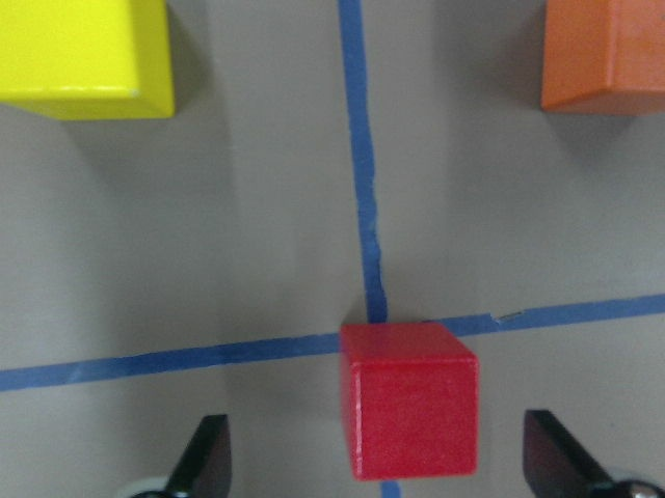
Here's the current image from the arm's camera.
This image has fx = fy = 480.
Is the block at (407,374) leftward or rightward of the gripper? Pretty sure it's right.
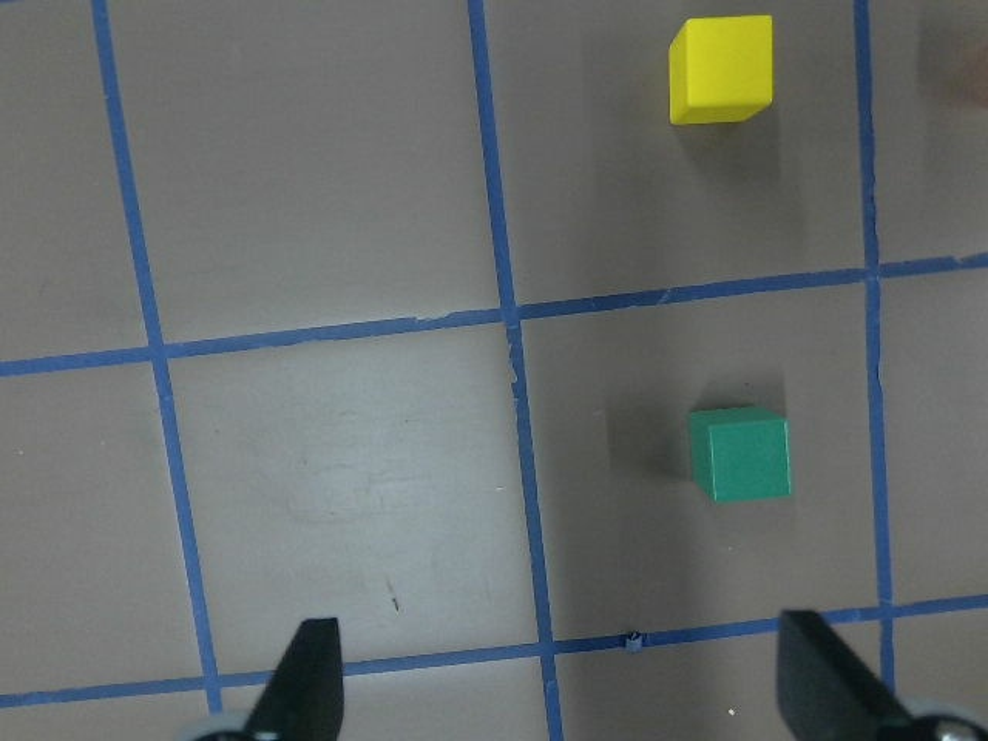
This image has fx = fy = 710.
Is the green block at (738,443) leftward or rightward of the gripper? Pretty sure it's right.
